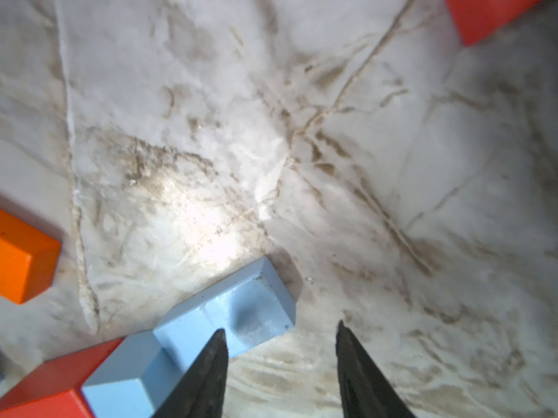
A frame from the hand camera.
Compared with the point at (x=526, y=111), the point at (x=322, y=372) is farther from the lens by 4 cm.
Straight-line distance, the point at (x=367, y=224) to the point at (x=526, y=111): 7 cm.
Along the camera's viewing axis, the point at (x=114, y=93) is 10 cm out.
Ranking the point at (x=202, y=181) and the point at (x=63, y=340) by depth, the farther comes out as the point at (x=63, y=340).
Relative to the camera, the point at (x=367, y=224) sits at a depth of 10 cm.
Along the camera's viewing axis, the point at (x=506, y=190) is 9 cm out.
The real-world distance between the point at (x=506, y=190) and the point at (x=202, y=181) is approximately 13 cm.
